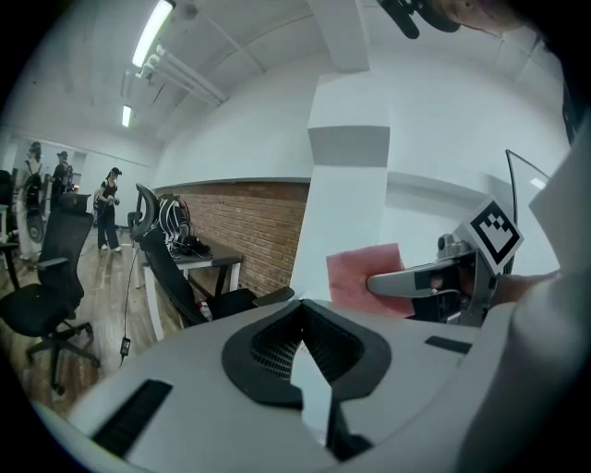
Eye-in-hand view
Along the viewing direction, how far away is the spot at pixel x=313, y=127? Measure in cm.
about 62.5 centimetres
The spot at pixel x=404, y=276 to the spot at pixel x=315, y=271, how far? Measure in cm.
about 64.4 centimetres
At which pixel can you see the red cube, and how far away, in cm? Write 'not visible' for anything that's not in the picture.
not visible
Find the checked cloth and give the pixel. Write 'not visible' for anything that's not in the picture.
not visible
